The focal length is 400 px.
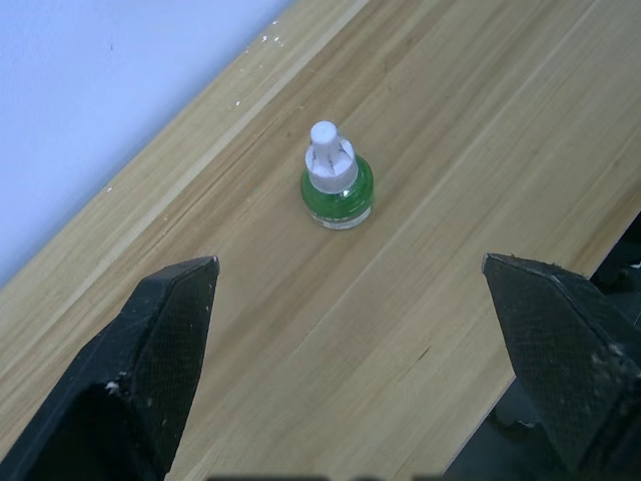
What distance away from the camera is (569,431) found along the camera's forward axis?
0.070 meters

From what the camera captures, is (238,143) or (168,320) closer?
(168,320)

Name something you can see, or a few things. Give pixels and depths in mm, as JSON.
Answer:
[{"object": "white cap", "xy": [337, 182], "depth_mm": 240}]

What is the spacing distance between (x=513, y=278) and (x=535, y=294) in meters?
0.011

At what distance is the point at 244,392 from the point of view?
269mm

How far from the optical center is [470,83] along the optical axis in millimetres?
311

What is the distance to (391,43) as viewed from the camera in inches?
13.33

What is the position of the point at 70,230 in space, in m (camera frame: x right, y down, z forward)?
(-0.215, -0.006, 0.345)

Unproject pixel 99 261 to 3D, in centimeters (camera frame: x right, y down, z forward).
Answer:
(-18.1, 1.9, 32.8)

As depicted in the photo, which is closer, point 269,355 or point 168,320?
point 168,320

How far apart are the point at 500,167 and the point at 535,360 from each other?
23.5 cm

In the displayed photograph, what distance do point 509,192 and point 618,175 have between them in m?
0.073

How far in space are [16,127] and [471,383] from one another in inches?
13.94

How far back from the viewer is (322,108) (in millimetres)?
332

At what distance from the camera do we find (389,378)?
0.839ft

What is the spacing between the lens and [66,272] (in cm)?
33.2

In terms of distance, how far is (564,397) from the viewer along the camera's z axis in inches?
2.79
